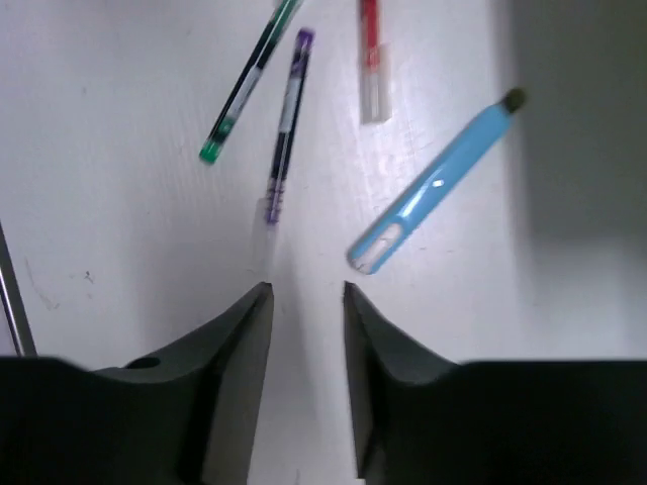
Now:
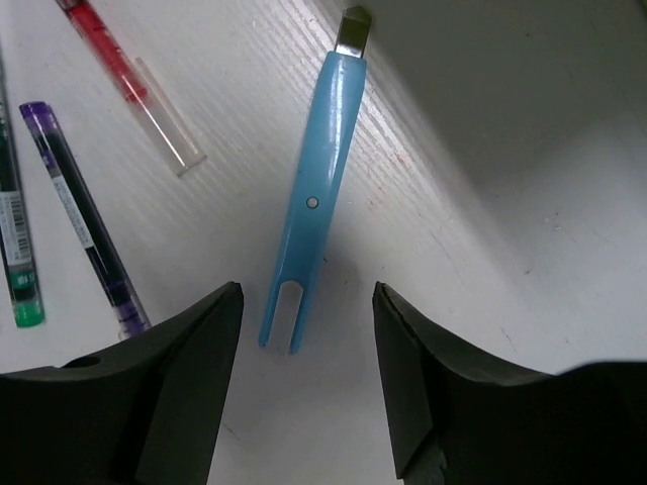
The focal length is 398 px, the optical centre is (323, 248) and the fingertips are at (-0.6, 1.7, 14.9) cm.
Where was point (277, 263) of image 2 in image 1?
[395, 209]
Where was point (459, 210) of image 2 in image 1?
[514, 237]
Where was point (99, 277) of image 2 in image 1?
[276, 153]
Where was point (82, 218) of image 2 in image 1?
[293, 113]
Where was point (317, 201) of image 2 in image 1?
[442, 184]
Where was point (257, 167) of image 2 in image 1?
[416, 144]
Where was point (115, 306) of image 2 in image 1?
[273, 177]
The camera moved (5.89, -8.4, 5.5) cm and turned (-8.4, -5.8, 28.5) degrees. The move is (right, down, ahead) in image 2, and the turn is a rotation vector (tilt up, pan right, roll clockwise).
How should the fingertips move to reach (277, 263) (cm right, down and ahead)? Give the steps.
In image 1: (395, 209)
Lens distortion: small
Without the rotation = (395, 209) rotated by (8.4, 5.8, -28.5) degrees = (395, 108)
Disparity in y = 108 - 263 = -155 px
Pixels from centre = 108 - 248 = -140 px
Depth = (focal length * move down - pixels from centre * move ahead) / disparity = (398 * (-8.4) - (-140) * 5.5) / (-155) = (-3343.2 - (-770)) / (-155) = -2573.2 / (-155) = 16.6 cm
Right of the camera = (x - centre x) * depth / focal length = (277 - 323) * 16.6 / 398 = -1.9 cm
Down from the camera = (y - centre y) * depth / focal length = (263 - 248) * 16.6 / 398 = 0.6 cm
Offset = (right, down, depth) - fingertips = (-1.9, 0.6, 16.6) - (-0.6, 1.7, 14.9) = (-1.3, -1.1, 1.7) cm
Would the fingertips close on that exact spot? no
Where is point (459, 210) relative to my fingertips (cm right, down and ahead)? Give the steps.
In image 1: (514, 237)
Lens distortion: small
Without the rotation = (514, 237) rotated by (8.4, 5.8, -28.5) degrees = (526, 69)
Disparity in y = 69 - 210 = -141 px
Pixels from centre = 69 - 248 = -179 px
Depth = (focal length * move down - pixels from centre * move ahead) / disparity = (398 * (-8.4) - (-179) * 5.5) / (-141) = (-3343.2 - (-984.5)) / (-141) = -2358.7 / (-141) = 16.7 cm
Right of the camera = (x - centre x) * depth / focal length = (459 - 323) * 16.7 / 398 = 5.7 cm
Down from the camera = (y - centre y) * depth / focal length = (210 - 248) * 16.7 / 398 = -1.6 cm
Offset = (right, down, depth) - fingertips = (5.7, -1.6, 16.7) - (-0.6, 1.7, 14.9) = (6.3, -3.3, 1.8) cm
Would the fingertips close on that exact spot? no
